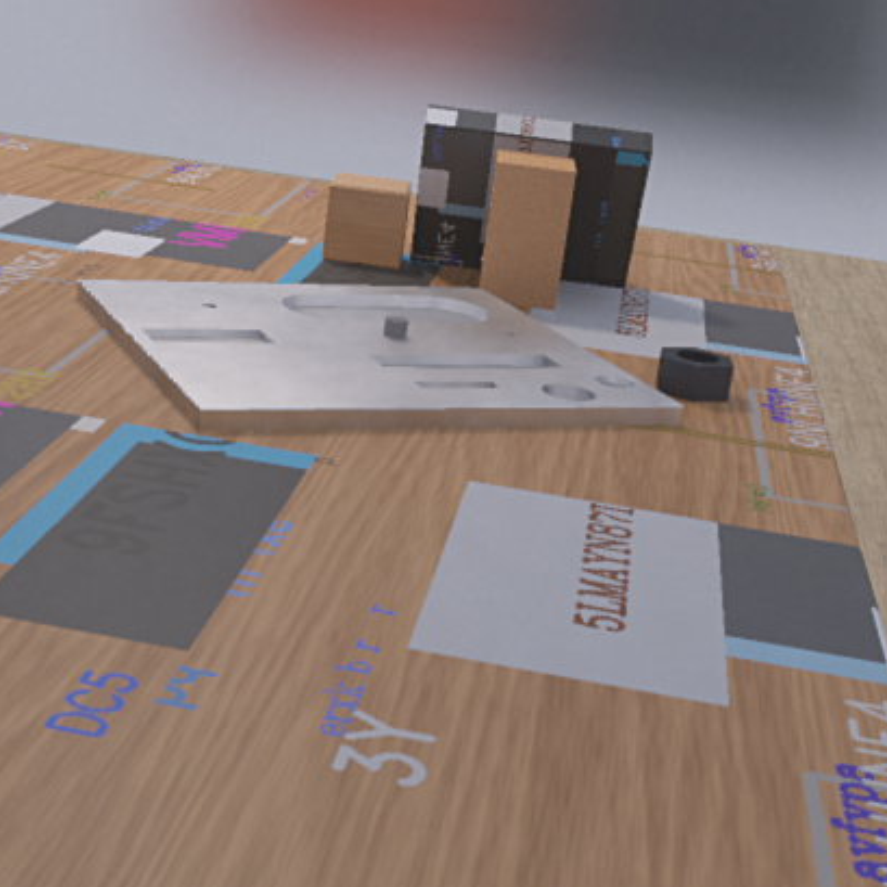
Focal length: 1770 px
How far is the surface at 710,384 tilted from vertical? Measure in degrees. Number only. 0
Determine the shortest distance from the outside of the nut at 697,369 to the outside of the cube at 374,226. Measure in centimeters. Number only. 21
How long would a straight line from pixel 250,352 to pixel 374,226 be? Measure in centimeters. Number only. 25
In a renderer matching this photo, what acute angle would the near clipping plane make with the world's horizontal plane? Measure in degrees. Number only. 72
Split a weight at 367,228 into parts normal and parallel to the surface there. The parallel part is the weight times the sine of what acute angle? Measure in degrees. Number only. 90
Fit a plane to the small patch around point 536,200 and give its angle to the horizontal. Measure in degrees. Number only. 90
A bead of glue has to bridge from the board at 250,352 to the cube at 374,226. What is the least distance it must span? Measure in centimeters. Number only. 7
